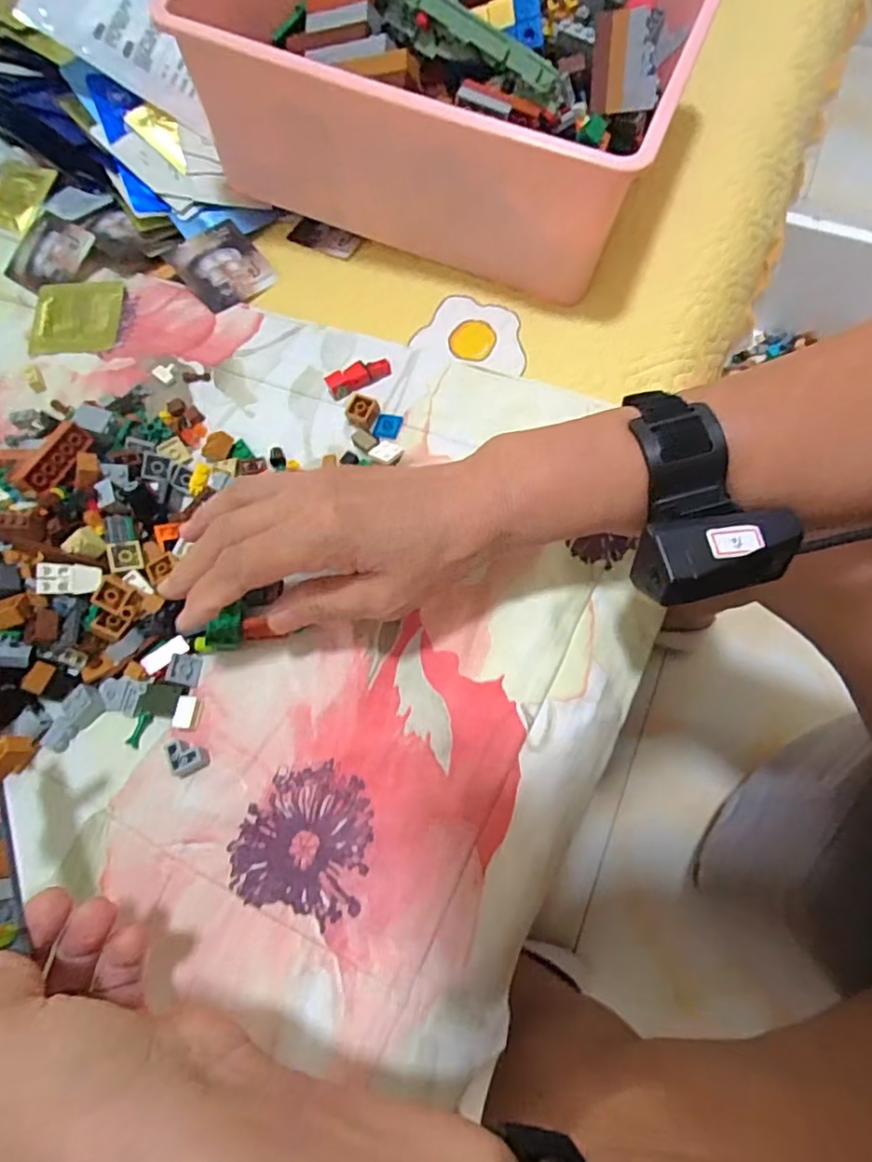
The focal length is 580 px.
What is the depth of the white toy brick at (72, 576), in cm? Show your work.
Endpoints: (35, 578), (102, 581)
Physical size ≈ 3.6 cm
Apparent size = √((102 − 35)² + (581 − 578)²) = 67 px
Depth = focal length × physical size ÷ apparent size = 580 × 3.6 ÷ 67 = 31.2 cm
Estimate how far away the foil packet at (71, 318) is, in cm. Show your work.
Endpoints: (33, 318), (122, 318)
Physical size ≈ 6.5 cm
Apparent size = 122 − 33 = 89 px
Depth = focal length × physical size ÷ apparent size = 580 × 6.5 ÷ 89 = 42.4 cm
